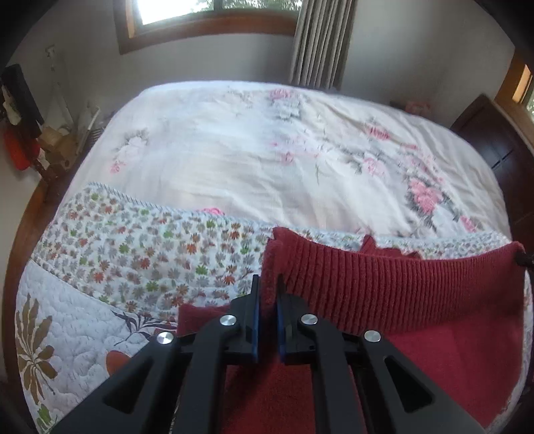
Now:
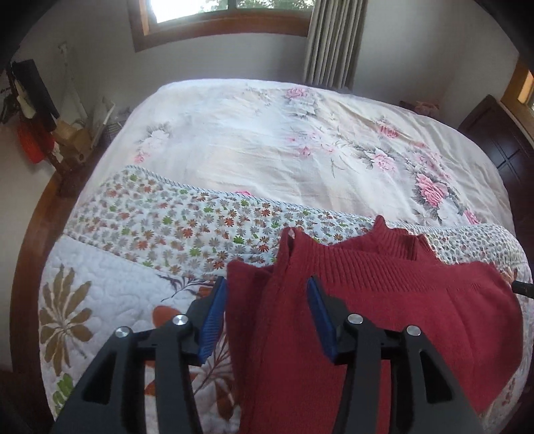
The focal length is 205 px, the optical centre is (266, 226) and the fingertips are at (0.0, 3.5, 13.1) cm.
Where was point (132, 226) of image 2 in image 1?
[90, 255]
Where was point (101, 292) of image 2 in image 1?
[60, 330]
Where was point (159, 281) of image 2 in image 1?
[114, 320]
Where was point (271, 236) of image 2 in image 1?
[239, 265]
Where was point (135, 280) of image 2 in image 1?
[90, 318]
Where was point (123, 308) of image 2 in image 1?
[80, 350]
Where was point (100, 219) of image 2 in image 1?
[61, 245]
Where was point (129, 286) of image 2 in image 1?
[85, 325]
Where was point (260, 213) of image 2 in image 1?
[228, 236]
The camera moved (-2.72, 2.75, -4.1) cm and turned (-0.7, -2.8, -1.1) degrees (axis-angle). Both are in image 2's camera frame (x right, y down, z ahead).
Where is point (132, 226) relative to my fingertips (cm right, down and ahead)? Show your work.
Same point in image 1: (90, 255)
Lens distortion: too large to triangulate
Depth ~ 22.3 cm
Right of the camera ~ -17.2 cm
Down from the camera ~ -0.1 cm
From the fingertips = (right, down, depth) - fingertips = (-17.2, -0.1, 22.3) - (0.0, 3.5, 13.1) = (-17.2, -3.6, 9.2) cm
If I closed now, would that point be between the fingertips? no
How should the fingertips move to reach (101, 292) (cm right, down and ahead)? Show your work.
Same point in image 1: (60, 330)
Lens distortion: too large to triangulate
Depth ~ 15.0 cm
Right of the camera ~ -16.9 cm
Down from the camera ~ 6.7 cm
From the fingertips = (right, down, depth) - fingertips = (-16.9, 6.7, 15.0) - (0.0, 3.5, 13.1) = (-16.9, 3.2, 1.9) cm
If I closed now, would that point be between the fingertips? no
